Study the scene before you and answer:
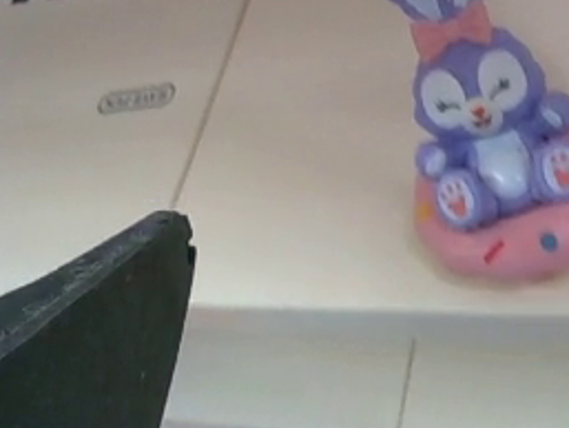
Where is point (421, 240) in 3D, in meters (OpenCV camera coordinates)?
(0.042, 0.008, 0.267)

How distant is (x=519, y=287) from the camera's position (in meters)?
0.242

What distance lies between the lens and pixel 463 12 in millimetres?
227

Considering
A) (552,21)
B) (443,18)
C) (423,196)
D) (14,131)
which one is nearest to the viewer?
(443,18)

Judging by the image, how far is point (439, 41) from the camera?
0.230m

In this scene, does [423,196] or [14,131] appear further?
[14,131]

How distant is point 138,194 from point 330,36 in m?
0.094

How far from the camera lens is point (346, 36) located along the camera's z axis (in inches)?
12.90

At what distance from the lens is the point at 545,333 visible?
0.779 feet

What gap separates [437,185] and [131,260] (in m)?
0.128

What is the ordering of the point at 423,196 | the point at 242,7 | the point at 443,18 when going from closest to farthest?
the point at 443,18
the point at 423,196
the point at 242,7

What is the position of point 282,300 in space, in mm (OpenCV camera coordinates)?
(0, 27, 285)

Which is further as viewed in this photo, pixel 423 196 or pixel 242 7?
pixel 242 7

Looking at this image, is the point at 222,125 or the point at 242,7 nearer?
the point at 222,125

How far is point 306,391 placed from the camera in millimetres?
515

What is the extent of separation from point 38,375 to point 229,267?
20.0cm

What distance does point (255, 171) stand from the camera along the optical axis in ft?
1.044

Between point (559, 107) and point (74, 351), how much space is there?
15.4 centimetres

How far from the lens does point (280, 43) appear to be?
34.4 cm

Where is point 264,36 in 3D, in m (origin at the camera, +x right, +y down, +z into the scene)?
(-0.008, -0.071, 0.351)

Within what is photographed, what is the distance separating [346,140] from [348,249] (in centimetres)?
4.3

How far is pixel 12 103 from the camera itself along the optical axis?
1.377ft

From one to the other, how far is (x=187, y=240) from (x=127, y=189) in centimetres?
19.9
